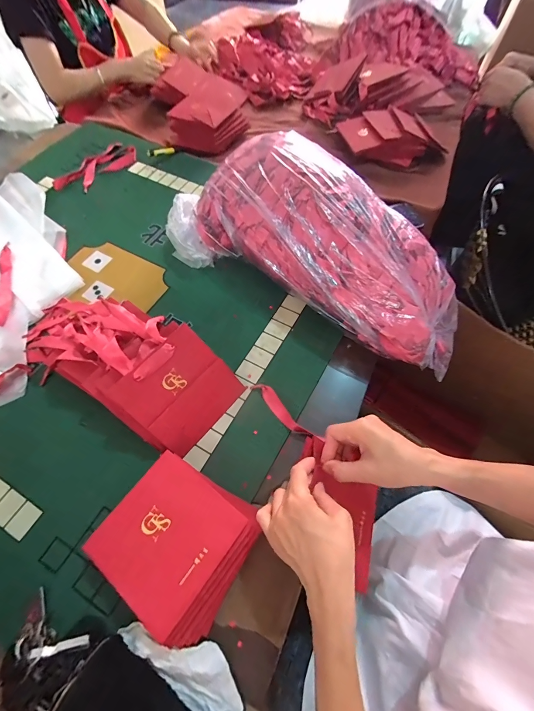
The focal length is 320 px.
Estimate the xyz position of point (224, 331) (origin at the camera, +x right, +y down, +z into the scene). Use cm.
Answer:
(-7.4, -4.1, 55.2)

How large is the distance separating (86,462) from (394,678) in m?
0.462

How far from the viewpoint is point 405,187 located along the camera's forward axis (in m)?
0.724

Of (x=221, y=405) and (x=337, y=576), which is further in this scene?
(x=221, y=405)

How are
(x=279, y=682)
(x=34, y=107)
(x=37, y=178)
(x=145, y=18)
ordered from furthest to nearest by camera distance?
(x=34, y=107)
(x=145, y=18)
(x=37, y=178)
(x=279, y=682)

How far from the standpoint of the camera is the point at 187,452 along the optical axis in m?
0.448

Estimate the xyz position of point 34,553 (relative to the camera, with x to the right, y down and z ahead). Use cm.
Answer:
(-29.1, 24.8, 39.7)

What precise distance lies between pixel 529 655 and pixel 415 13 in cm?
141.1

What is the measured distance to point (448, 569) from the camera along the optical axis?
16.70 inches

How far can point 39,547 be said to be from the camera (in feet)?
1.313

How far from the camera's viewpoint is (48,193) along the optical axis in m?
0.699

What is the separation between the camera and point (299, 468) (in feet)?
1.159

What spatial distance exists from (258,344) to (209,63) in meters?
1.029

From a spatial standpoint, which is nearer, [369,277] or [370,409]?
[369,277]

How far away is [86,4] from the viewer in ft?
2.929

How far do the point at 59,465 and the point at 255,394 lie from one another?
0.979ft

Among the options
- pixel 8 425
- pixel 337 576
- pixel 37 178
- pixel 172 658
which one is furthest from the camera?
pixel 37 178

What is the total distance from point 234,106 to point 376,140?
37.2 centimetres

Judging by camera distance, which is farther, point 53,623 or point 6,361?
point 6,361

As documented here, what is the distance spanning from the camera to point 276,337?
0.541m

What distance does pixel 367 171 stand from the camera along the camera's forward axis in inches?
27.72

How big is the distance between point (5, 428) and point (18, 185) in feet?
1.840

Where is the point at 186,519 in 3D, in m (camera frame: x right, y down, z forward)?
(-0.095, 0.195, 0.376)
